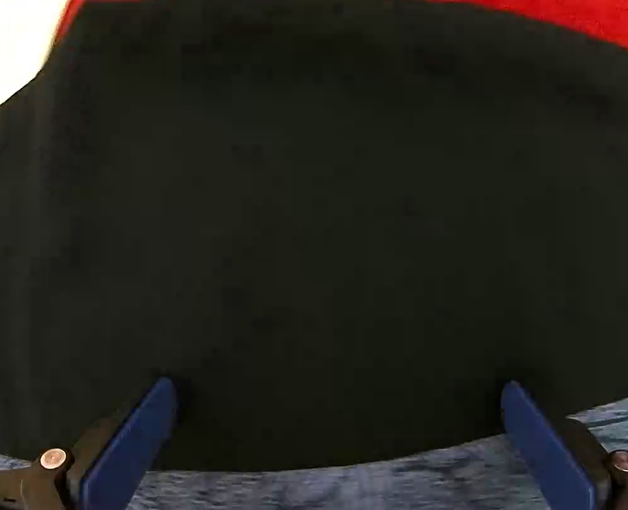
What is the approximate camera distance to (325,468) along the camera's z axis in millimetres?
129

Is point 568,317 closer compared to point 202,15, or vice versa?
point 568,317

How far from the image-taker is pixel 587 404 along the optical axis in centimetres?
11.7

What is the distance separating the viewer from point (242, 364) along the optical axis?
134 mm

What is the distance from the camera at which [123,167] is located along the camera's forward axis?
15.0cm

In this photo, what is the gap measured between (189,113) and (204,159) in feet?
0.081

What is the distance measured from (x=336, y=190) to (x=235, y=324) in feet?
0.194

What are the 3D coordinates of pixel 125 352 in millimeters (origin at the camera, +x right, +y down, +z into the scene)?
(-73, 37, 135)

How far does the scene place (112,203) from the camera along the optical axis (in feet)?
0.479

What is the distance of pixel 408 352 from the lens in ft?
0.425

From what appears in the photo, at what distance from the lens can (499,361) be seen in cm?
12.6

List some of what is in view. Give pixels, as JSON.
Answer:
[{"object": "black pants", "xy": [321, 212]}]

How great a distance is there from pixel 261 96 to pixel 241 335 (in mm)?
94

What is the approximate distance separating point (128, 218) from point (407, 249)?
4.23 inches

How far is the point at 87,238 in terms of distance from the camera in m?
0.144

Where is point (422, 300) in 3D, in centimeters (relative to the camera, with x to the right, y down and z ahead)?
(3.7, 1.6, 12.9)
